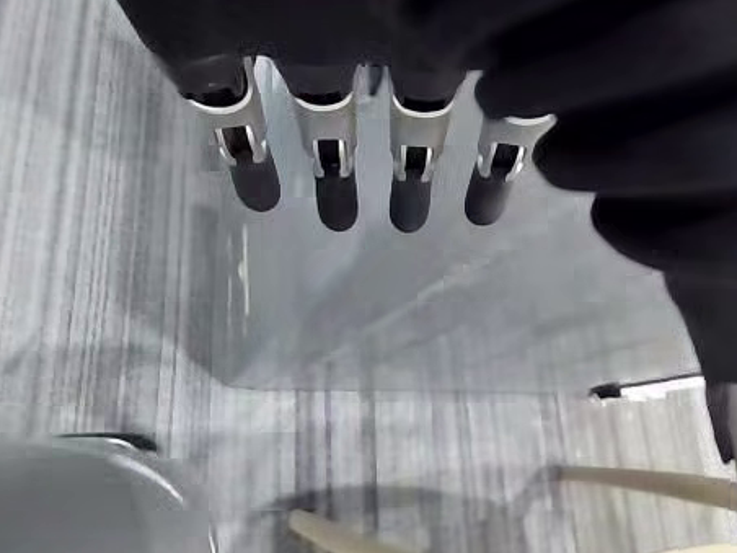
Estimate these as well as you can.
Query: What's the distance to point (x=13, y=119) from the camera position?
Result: The camera is 598 millimeters from point (x=13, y=119).
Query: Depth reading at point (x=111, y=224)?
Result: It's about 590 millimeters away.
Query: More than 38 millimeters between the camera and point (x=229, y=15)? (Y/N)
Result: Y
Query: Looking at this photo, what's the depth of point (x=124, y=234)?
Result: Roughly 591 millimeters.
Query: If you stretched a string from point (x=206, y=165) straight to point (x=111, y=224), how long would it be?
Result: Around 127 millimeters, point to point.
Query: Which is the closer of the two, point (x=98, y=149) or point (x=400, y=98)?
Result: The closer one is point (x=400, y=98).
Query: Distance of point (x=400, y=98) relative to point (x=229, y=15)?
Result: 51 millimeters
